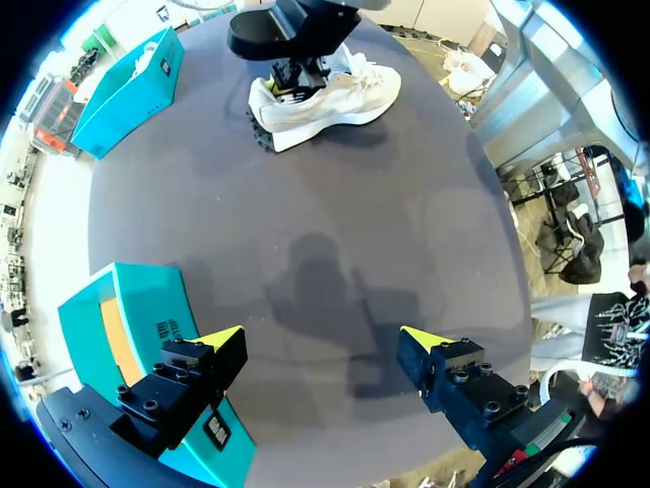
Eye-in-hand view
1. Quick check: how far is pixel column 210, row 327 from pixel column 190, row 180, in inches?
9.9 inches or so.
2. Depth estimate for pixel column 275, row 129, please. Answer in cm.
Approximately 27.4 centimetres.
